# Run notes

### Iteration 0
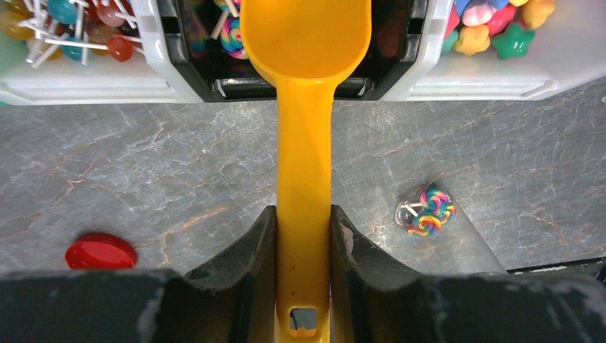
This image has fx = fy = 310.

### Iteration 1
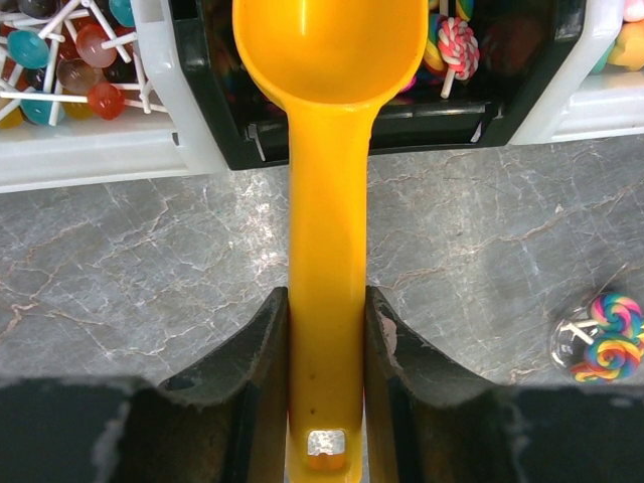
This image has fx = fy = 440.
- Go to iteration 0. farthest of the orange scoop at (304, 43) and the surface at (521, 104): The surface at (521, 104)
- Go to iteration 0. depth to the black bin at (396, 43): 15.2 centimetres
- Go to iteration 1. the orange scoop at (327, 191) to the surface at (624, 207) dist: 19.3 centimetres
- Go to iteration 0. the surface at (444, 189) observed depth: 30.4 centimetres
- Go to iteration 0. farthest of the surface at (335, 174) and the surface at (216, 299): The surface at (335, 174)
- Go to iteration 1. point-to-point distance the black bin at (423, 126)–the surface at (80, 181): 14.5 centimetres
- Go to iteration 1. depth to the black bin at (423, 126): 17.5 centimetres
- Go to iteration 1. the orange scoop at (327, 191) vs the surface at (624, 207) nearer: The orange scoop at (327, 191)
